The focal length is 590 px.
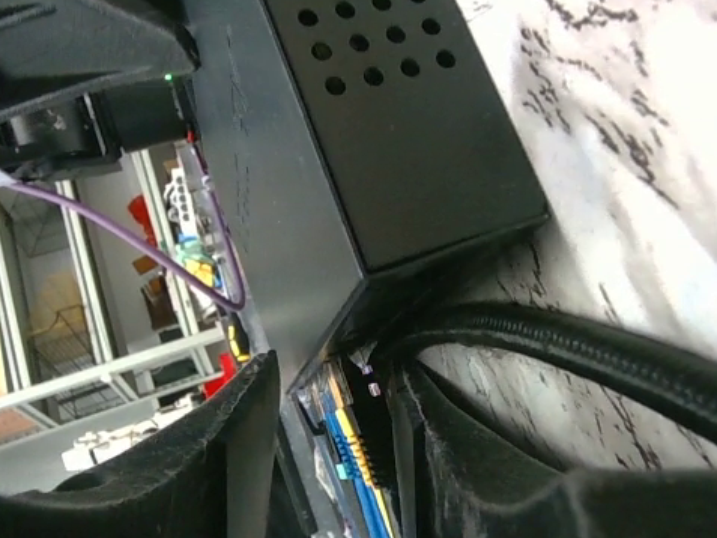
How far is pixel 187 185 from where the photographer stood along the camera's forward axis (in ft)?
2.830

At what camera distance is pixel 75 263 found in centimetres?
225.5

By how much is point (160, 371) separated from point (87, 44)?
7.445 feet

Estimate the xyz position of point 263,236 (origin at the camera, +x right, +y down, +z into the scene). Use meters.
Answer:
(-0.021, -0.007, 0.128)

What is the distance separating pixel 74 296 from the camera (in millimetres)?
2266

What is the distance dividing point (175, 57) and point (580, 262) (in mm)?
124

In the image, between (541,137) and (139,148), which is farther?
(139,148)

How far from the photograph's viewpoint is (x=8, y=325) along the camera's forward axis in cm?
212.8

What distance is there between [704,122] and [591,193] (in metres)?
0.016

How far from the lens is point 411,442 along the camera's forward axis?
9.0cm

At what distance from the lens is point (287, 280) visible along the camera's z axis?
0.115m

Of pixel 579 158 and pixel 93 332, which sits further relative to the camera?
pixel 93 332

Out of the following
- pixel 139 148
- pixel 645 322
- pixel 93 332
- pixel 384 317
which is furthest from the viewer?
pixel 93 332

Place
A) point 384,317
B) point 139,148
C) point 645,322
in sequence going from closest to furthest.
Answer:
1. point 645,322
2. point 384,317
3. point 139,148

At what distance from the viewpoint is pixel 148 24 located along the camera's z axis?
14.7cm

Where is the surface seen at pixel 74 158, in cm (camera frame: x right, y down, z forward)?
(-21.0, -8.1, 43.5)

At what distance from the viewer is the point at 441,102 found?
0.243 ft

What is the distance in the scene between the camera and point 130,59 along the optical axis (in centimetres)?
15.8

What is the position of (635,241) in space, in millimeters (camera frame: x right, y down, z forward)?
(28, -3, 60)

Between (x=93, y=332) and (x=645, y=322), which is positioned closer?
(x=645, y=322)

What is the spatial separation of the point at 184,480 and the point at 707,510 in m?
0.060

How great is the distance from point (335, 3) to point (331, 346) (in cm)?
5.8
